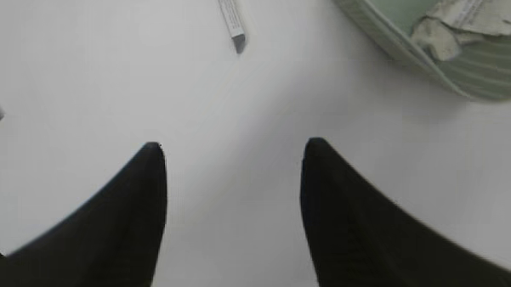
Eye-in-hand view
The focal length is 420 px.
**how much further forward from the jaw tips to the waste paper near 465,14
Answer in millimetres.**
about 187 mm

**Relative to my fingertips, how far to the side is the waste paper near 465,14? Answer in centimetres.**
right by 16.4 cm

